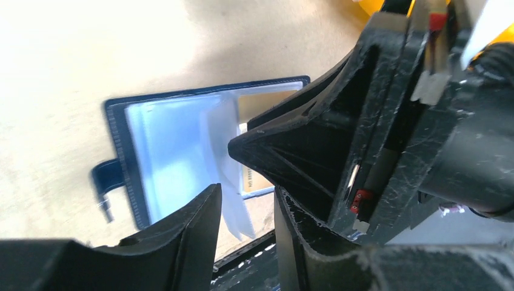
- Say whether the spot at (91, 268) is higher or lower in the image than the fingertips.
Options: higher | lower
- lower
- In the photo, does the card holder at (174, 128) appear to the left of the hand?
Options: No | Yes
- Yes
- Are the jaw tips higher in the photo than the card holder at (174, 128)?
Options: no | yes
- no
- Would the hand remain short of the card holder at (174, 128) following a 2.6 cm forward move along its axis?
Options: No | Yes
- Yes
